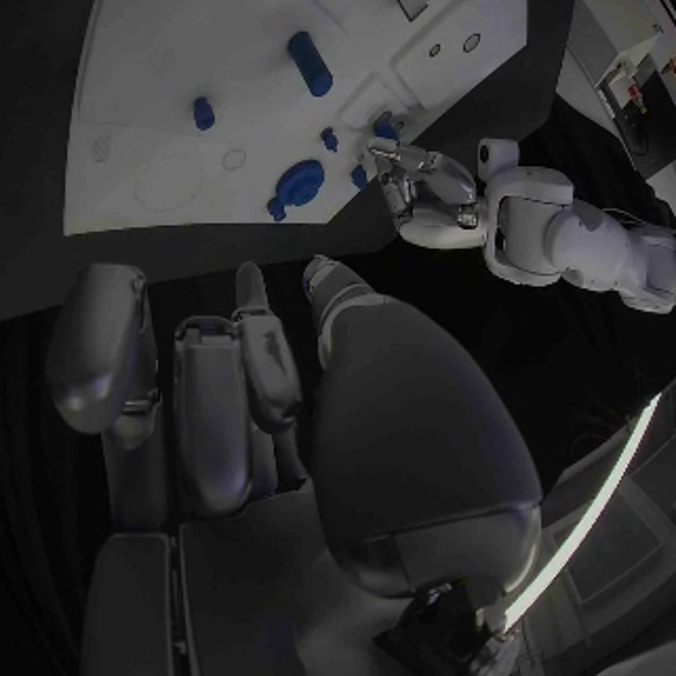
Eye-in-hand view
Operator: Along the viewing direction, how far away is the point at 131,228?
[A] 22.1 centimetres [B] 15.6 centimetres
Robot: [A] 22.1 centimetres
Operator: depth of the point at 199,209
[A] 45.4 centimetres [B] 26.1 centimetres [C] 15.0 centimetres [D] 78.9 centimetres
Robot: [B] 26.1 centimetres
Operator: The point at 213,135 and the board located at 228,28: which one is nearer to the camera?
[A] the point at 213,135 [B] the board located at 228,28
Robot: [B] the board located at 228,28
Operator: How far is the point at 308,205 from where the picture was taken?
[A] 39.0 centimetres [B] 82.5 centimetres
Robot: [A] 39.0 centimetres
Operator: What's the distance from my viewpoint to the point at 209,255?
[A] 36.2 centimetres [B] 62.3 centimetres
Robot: [A] 36.2 centimetres
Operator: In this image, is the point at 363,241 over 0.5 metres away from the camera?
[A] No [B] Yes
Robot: [B] Yes
